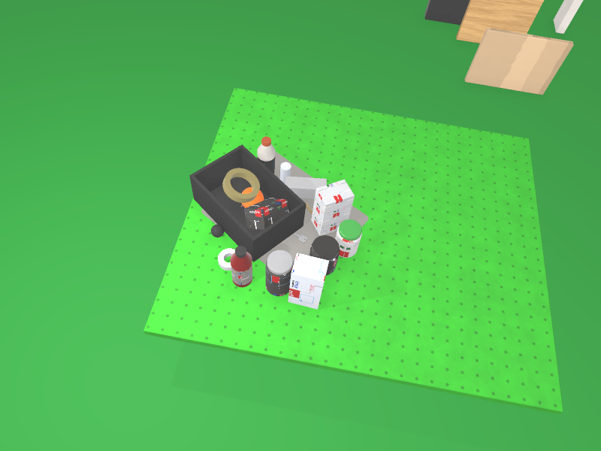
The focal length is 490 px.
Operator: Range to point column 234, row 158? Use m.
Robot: Depth: 1.55 m.
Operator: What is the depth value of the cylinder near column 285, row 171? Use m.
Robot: Around 1.56 m.
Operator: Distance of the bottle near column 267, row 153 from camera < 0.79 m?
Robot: No.
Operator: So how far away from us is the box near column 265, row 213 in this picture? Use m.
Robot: It's about 1.40 m away.
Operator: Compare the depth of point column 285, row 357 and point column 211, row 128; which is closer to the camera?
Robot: Point column 285, row 357 sits closer.
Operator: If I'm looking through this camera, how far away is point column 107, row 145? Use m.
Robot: 2.55 m or so.
